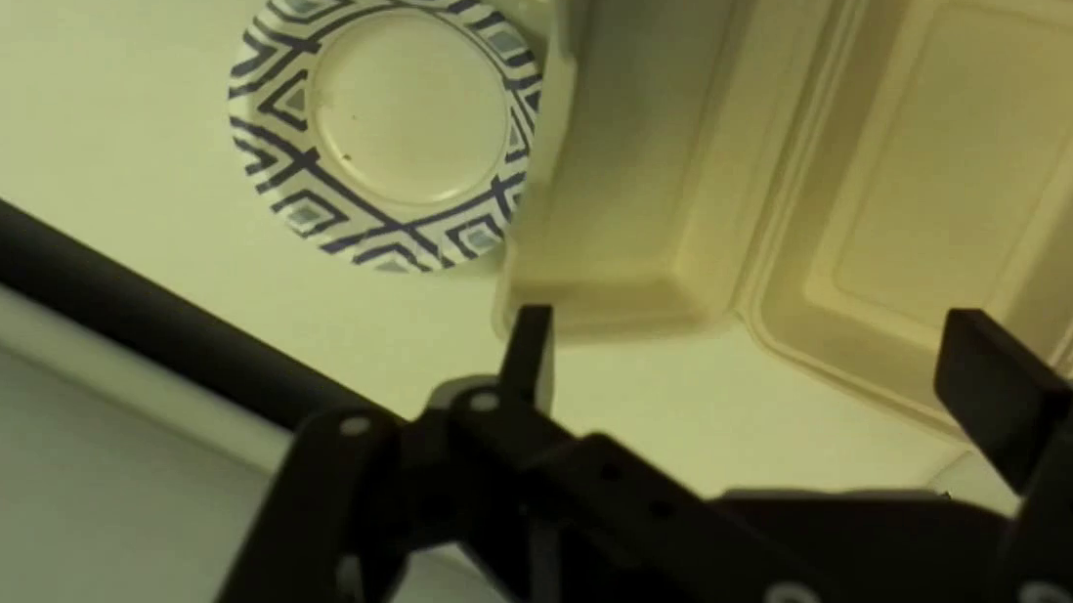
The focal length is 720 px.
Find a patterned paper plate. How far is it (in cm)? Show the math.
Pixel: (409, 106)
Endpoints: (230, 87), (530, 141)
Size in pixels = √((530 - 230)² + (141 - 87)²) = 305 px
Real size ≈ 14.5 cm
Depth = focal length × real size / size in pixels = 720 × 14.5 / 305 = 34.2 cm
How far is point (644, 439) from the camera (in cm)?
45.8
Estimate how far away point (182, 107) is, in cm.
36.4
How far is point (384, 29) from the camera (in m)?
0.350
